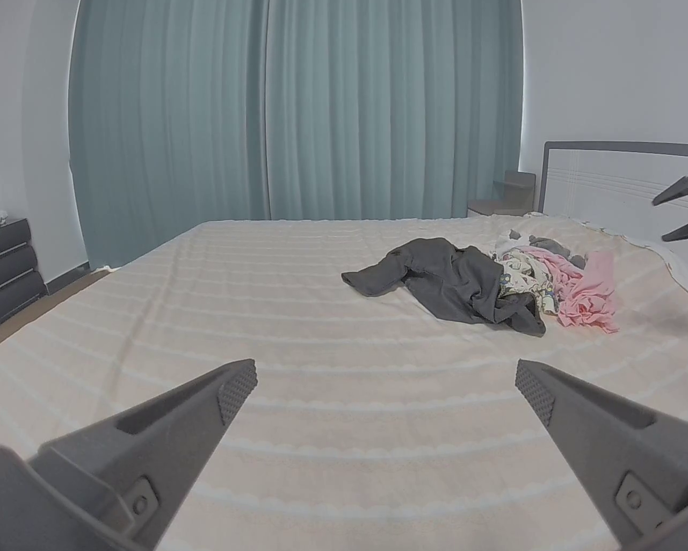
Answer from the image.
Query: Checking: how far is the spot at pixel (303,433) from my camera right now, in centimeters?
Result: 35.9 cm
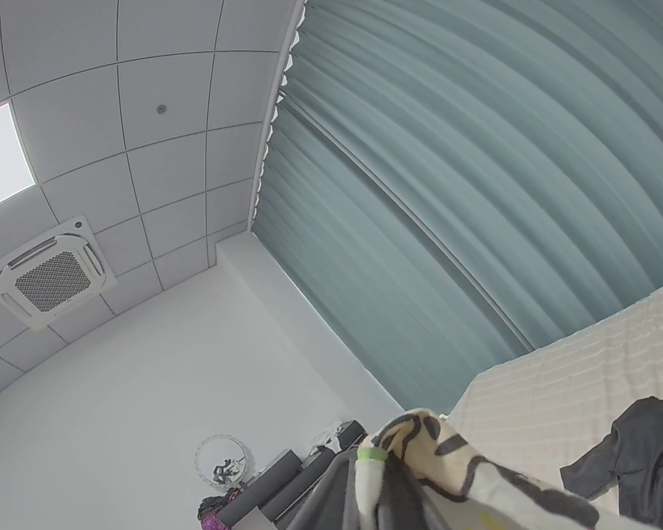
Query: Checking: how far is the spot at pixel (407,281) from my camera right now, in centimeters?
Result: 194.1 cm
